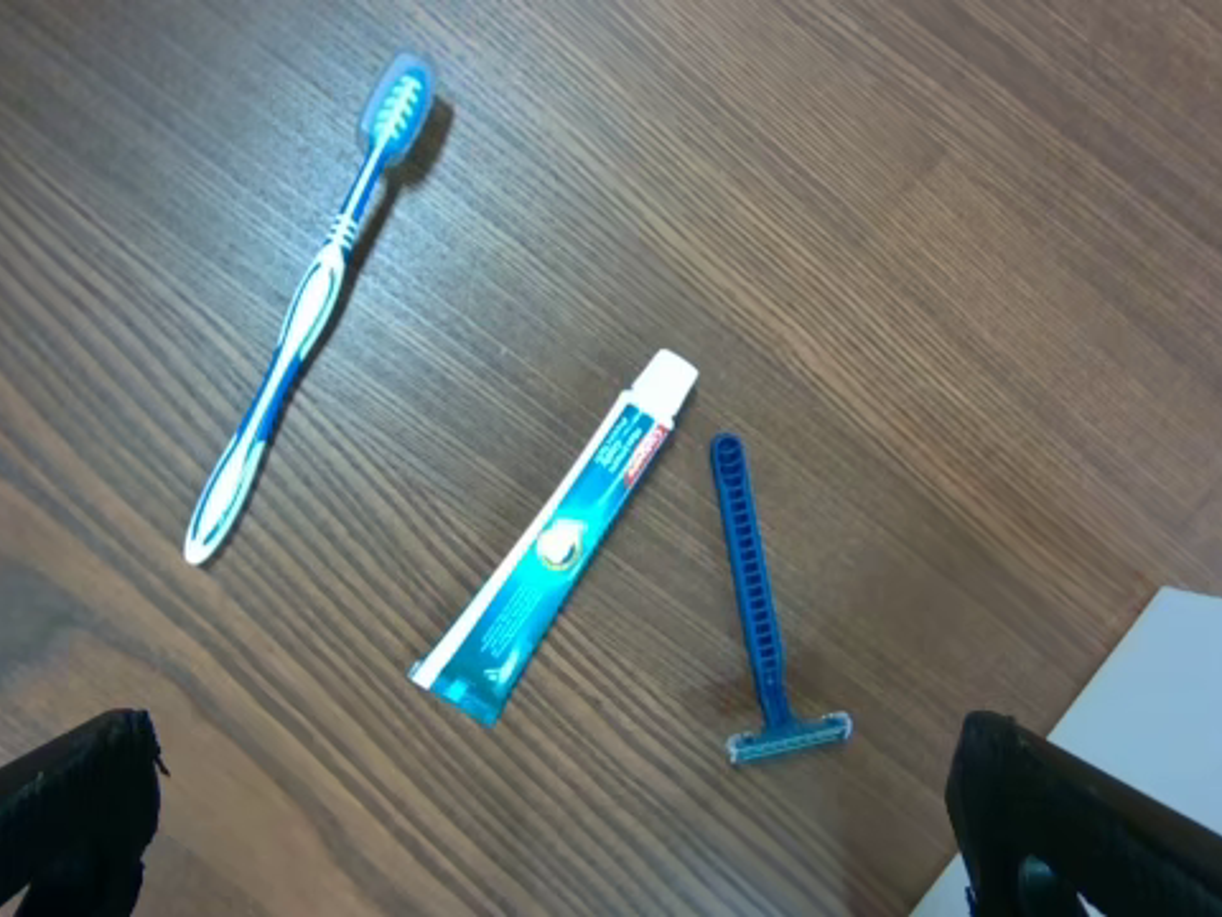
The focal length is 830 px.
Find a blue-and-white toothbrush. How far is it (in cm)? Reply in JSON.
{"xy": [400, 100], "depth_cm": 27.3}
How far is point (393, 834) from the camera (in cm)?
29.4
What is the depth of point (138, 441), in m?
0.29
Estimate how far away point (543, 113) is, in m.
0.29
